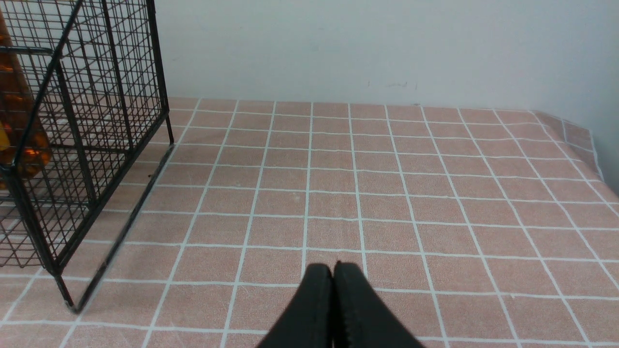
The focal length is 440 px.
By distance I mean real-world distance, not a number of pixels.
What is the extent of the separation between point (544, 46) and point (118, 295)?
54.8 centimetres

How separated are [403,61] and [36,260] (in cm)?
45.1

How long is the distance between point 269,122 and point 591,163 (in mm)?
379

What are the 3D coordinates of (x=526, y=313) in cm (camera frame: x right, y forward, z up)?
(15.1, 32.0, -9.6)

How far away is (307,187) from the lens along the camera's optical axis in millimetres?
440

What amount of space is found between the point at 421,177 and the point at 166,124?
0.944 ft

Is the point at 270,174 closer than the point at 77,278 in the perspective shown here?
No

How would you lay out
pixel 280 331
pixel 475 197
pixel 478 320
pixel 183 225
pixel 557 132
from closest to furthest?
pixel 280 331
pixel 478 320
pixel 183 225
pixel 475 197
pixel 557 132

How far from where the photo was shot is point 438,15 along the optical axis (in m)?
0.53

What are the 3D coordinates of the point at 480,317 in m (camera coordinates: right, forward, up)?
(0.116, 0.316, -0.097)

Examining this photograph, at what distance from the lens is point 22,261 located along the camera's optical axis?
340mm

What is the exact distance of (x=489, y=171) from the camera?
475 millimetres

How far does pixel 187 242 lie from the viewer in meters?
0.37

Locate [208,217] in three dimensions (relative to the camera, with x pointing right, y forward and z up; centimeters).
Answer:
(-9.9, 39.4, -3.2)

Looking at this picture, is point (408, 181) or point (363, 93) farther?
point (363, 93)

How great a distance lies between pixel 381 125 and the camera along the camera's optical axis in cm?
55.5

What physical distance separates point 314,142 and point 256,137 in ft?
0.23

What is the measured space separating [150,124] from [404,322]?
1.055ft

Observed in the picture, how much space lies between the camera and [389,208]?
0.41 meters

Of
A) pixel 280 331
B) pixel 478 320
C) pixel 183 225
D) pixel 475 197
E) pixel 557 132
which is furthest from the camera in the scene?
pixel 557 132

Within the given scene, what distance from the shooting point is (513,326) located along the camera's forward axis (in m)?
0.31

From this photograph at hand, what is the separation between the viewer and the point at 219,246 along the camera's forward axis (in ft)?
1.20

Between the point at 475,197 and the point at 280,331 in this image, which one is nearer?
the point at 280,331
